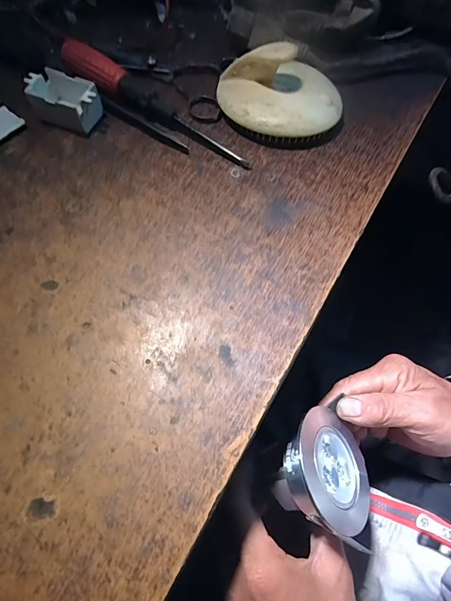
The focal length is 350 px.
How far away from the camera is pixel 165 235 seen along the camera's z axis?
241 mm

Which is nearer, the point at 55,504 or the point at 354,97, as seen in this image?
the point at 55,504

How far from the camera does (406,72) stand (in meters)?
0.310

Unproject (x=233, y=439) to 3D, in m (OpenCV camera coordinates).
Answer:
(0.005, 0.075, 0.179)

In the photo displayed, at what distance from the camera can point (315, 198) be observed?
0.834ft

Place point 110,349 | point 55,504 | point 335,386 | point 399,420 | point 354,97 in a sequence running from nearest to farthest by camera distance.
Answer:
point 55,504, point 110,349, point 399,420, point 335,386, point 354,97

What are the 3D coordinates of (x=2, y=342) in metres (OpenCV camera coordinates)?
(-0.128, 0.026, 0.206)

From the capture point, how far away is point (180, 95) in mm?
303

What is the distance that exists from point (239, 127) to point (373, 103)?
0.113 metres

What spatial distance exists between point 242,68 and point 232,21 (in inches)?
2.60

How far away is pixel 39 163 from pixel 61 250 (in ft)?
0.254

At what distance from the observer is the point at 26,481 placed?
17.1 centimetres

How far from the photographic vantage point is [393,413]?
23.9cm

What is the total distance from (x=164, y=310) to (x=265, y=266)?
0.228 ft

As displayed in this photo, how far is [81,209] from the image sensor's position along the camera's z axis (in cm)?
25.2

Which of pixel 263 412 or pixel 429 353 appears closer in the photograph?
pixel 263 412

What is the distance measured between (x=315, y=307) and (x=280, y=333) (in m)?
0.028

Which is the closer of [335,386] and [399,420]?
[399,420]

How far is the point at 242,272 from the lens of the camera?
0.743 ft

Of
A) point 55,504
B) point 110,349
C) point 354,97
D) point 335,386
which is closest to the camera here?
point 55,504

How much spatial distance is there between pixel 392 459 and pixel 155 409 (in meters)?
0.269

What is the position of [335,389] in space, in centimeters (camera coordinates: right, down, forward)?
(8.7, 7.1, 26.3)

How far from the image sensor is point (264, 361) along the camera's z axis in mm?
199
